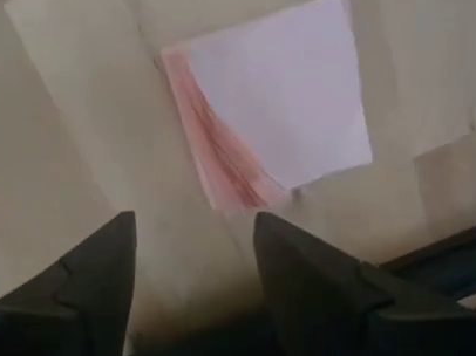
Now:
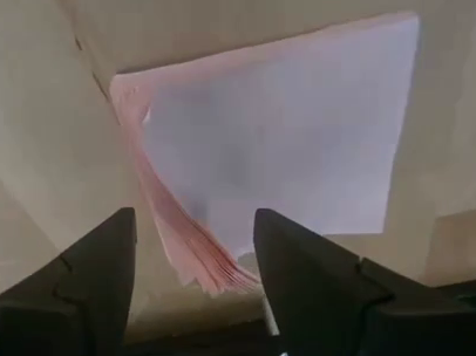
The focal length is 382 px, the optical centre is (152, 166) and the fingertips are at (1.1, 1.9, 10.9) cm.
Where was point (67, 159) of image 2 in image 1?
[129, 119]
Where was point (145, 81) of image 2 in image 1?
[183, 51]
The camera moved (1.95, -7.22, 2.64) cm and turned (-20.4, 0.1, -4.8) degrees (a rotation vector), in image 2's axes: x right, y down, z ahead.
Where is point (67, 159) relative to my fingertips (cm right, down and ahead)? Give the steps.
Same point in image 1: (129, 119)
Lens distortion: small
Corrected for the turn = (129, 119) rotated by (20.4, -0.1, 4.8) degrees = (136, -34)
Disparity in y = -34 − 159 = -193 px
Pixels from centre = -34 − 166 = -200 px
Depth = (focal length × move down − pixels from centre × move ahead) / disparity = (382 × (-7.22) − (-200) × 2.64) / (-193) = (-2758.04 − (-528)) / (-193) = -2230.04 / (-193) = 11.6 cm
Right of the camera = (x − centre x) × depth / focal length = (67 − 152) × 11.6 / 382 = -2.6 cm
Down from the camera = (y − centre y) × depth / focal length = (159 − 166) × 11.6 / 382 = -0.2 cm
Offset = (right, down, depth) − fingertips = (-2.6, -0.2, 11.6) − (1.1, 1.9, 10.9) = (-3.7, -2.1, 0.7) cm
Is that point where the fingertips would close? maybe
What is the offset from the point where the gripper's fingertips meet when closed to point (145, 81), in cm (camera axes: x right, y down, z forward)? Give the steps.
Same point in image 1: (183, 51)
Lens distortion: small
Corrected for the turn = (183, 51) rotated by (20.4, -0.1, 4.8) degrees = (206, -119)
Disparity in y = -119 − 81 = -200 px
Pixels from centre = -119 − 166 = -285 px
Depth = (focal length × move down − pixels from centre × move ahead) / disparity = (382 × (-7.22) − (-285) × 2.64) / (-200) = (-2758.04 − (-752.4)) / (-200) = -2005.64 / (-200) = 10.0 cm
Right of the camera = (x − centre x) × depth / focal length = (145 − 152) × 10.0 / 382 = -0.2 cm
Down from the camera = (y − centre y) × depth / focal length = (81 − 166) × 10.0 / 382 = -2.2 cm
Offset = (right, down, depth) − fingertips = (-0.2, -2.2, 10.0) − (1.1, 1.9, 10.9) = (-1.3, -4.1, -0.9) cm
Is that point where the fingertips would close? no
